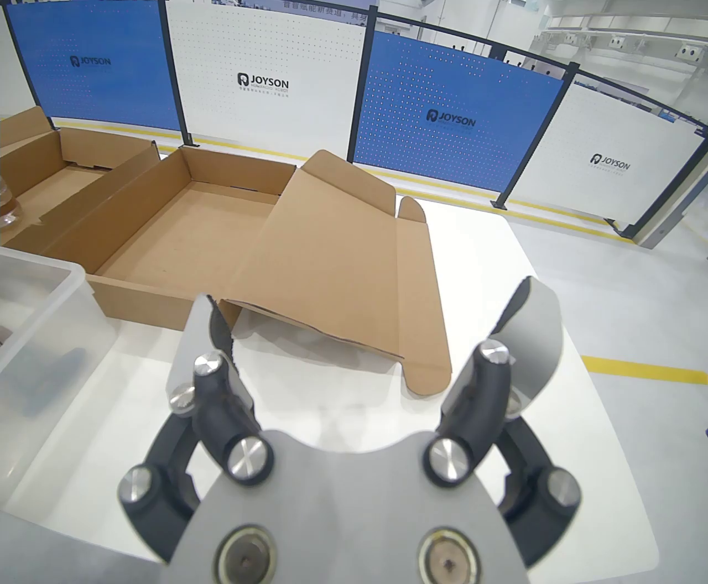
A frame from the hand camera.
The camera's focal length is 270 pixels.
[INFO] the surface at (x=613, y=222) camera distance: 260.7 cm
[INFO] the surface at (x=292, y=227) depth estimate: 36.2 cm
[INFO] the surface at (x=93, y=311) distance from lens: 23.5 cm
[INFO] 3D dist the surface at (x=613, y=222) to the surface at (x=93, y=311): 386.8 cm
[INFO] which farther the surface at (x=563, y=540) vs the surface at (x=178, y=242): The surface at (x=178, y=242)
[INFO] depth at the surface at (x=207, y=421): 6.7 cm
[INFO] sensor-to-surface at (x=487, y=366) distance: 7.5 cm
